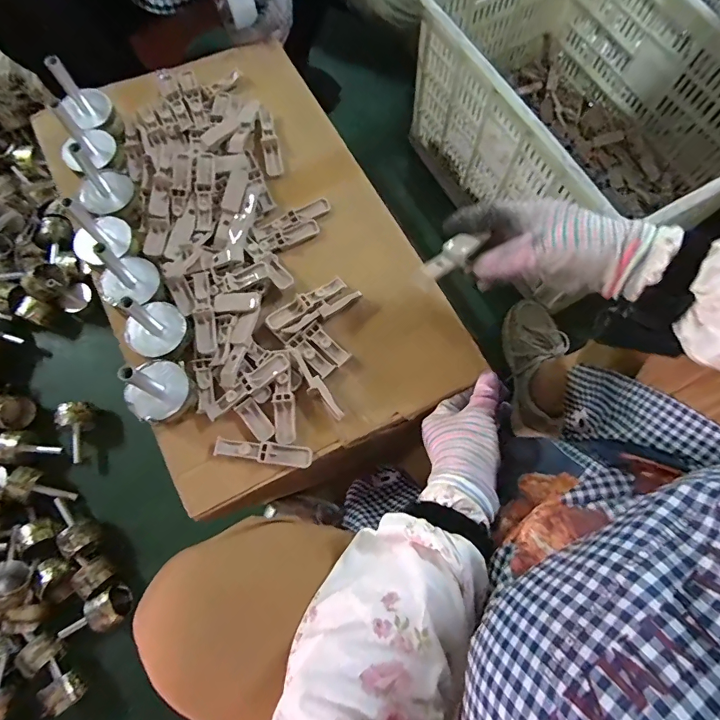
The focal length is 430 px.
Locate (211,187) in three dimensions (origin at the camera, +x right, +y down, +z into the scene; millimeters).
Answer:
(-183, -212, 526)

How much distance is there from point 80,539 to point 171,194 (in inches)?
23.68

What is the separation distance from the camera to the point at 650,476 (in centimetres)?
38.1

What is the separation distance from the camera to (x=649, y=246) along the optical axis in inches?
13.31

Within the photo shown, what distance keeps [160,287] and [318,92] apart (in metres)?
0.73

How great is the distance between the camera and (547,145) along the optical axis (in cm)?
59.7

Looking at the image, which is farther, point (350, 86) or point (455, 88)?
point (350, 86)

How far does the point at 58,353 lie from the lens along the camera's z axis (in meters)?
0.89

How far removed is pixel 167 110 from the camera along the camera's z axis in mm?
571

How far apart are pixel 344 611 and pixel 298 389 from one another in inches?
8.79

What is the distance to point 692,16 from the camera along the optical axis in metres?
0.65

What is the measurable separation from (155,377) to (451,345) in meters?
0.31

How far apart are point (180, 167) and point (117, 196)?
8.2 cm

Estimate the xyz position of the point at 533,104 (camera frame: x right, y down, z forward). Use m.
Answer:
(0.371, -0.546, 0.912)

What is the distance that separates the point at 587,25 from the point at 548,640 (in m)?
1.06

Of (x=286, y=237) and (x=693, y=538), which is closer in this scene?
(x=693, y=538)

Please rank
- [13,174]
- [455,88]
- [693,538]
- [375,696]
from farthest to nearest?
[13,174], [455,88], [375,696], [693,538]

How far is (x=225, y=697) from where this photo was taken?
327mm

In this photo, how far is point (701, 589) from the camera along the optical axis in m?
0.20

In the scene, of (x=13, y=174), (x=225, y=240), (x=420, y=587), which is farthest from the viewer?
(x=13, y=174)

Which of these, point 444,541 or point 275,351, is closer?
point 444,541

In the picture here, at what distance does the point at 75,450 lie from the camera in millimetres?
790

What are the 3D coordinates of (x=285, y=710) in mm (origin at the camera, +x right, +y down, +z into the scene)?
(-47, 221, 270)
